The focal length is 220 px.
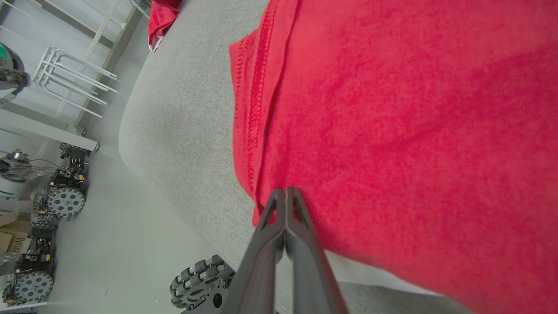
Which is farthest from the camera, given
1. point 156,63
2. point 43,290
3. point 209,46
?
point 43,290

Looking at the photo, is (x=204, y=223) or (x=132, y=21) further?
(x=132, y=21)

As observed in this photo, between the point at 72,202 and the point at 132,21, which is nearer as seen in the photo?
the point at 72,202

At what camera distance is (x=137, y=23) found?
7.372 ft

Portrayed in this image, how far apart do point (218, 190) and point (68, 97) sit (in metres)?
2.479

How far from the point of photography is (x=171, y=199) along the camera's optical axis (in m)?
0.223

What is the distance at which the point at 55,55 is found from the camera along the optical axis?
1718mm

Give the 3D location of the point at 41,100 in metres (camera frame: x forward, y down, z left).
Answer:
(1.849, -0.487, 2.020)

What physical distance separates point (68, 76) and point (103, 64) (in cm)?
41.2

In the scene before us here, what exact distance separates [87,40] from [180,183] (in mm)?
2717

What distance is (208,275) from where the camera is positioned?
424mm

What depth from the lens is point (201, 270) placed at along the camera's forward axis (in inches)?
17.06

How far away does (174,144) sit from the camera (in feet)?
0.795

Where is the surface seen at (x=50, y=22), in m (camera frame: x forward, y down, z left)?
(1.881, -1.155, 1.957)

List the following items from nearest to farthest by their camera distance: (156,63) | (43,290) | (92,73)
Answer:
(156,63) → (43,290) → (92,73)

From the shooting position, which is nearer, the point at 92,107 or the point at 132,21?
the point at 92,107

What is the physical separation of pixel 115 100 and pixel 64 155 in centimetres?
60.6

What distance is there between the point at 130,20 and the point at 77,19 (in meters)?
0.425

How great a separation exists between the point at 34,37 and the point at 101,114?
794mm

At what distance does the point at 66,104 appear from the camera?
1.912m

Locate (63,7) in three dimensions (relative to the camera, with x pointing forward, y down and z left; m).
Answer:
(1.894, -1.291, 1.846)

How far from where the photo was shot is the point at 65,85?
179.7 centimetres

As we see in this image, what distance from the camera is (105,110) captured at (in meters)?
2.017
